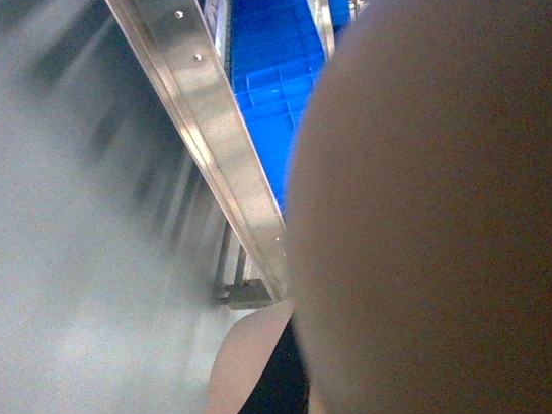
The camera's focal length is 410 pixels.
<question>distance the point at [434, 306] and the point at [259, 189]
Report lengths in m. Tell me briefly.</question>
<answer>Best guess: 0.671 m.</answer>
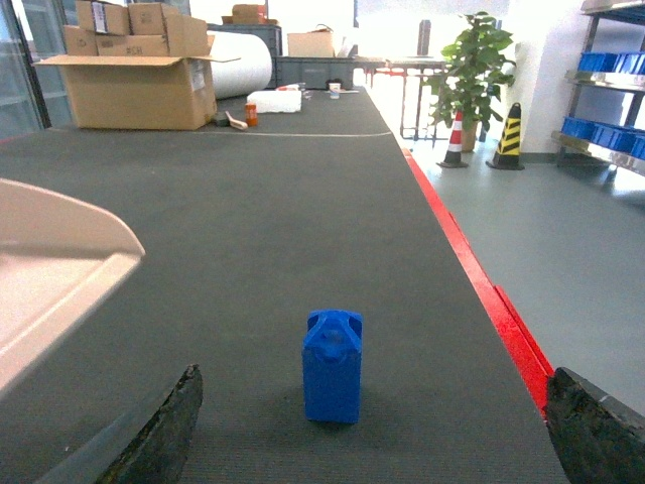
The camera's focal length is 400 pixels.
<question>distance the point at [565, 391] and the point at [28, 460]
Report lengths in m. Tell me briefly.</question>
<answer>Best guess: 0.380 m.</answer>
